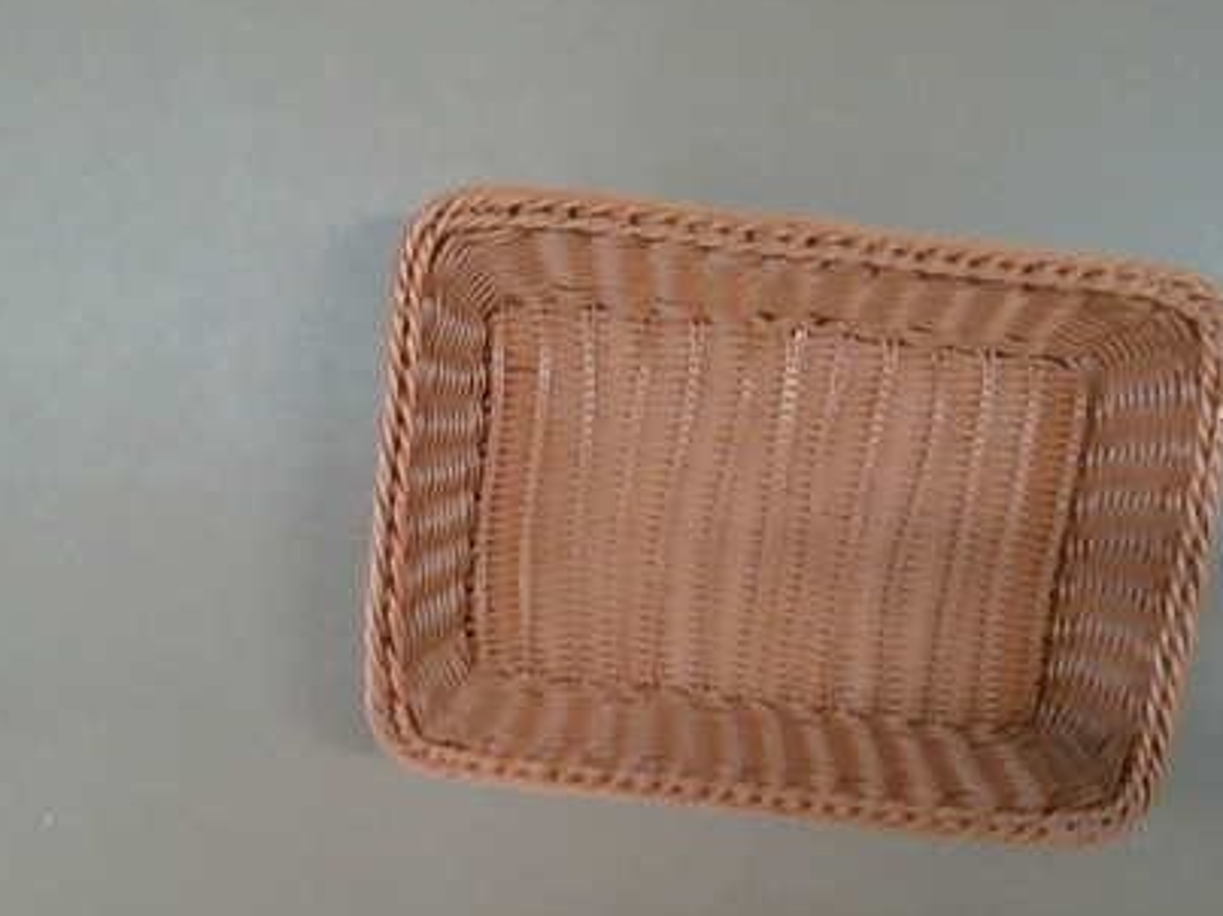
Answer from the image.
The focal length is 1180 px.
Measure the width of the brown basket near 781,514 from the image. 242 mm
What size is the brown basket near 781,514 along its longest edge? 344 mm
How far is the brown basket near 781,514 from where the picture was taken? 548 mm
